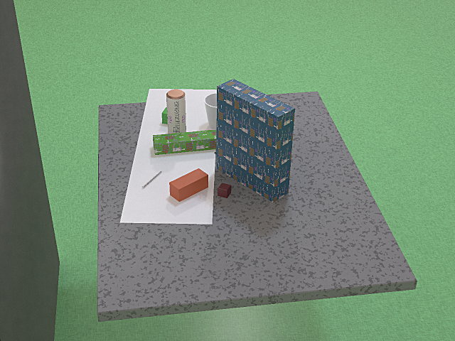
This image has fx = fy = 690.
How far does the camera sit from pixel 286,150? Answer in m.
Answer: roughly 1.68 metres
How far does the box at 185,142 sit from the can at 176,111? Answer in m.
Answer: roughly 0.09 metres
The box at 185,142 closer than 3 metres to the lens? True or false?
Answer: true
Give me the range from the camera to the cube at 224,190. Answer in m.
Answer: roughly 1.75 metres
